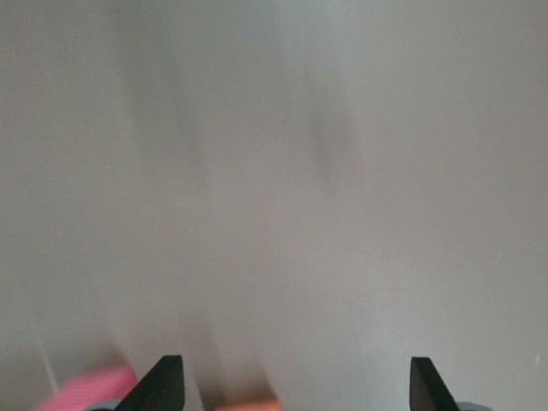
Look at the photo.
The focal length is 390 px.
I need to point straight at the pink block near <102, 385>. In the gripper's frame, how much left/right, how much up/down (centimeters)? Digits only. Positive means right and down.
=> -17.1, 7.7
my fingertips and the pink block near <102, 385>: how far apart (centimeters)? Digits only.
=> 23.8
